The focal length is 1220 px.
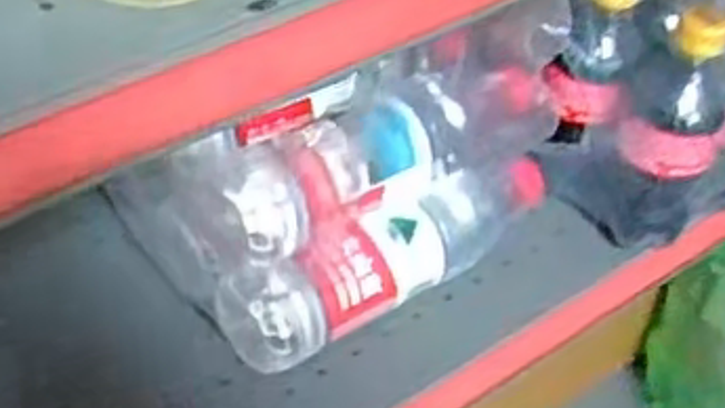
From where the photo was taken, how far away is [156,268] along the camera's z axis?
0.69 meters

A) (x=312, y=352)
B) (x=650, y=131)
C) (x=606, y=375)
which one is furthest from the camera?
(x=606, y=375)

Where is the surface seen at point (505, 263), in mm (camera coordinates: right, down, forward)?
(90, 38, 775)

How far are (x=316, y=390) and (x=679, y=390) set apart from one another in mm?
568

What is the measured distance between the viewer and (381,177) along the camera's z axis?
26.86 inches

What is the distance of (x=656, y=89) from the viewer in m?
0.74

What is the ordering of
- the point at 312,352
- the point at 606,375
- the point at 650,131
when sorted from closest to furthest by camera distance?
the point at 312,352 < the point at 650,131 < the point at 606,375

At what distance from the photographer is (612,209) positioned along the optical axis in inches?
31.14

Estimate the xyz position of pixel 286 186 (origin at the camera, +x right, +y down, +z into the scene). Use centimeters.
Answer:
(-4.0, -1.0, 64.9)

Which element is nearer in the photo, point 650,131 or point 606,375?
point 650,131

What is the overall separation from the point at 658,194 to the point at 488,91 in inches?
5.63

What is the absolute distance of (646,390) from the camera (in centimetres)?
118.9

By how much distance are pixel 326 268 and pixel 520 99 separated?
16.9 cm

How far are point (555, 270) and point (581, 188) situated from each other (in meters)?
0.06

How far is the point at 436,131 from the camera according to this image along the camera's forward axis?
70.0cm

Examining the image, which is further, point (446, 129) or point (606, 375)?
point (606, 375)

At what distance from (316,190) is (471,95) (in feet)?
0.40

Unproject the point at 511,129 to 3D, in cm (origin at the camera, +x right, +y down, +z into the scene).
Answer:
(9.2, -4.6, 75.2)

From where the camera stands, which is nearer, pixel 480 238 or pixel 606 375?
pixel 480 238

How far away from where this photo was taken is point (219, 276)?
0.67 m

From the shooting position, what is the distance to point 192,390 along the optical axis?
68.3 centimetres

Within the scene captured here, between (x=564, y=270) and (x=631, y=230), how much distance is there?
5.0 cm

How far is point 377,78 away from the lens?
662 millimetres
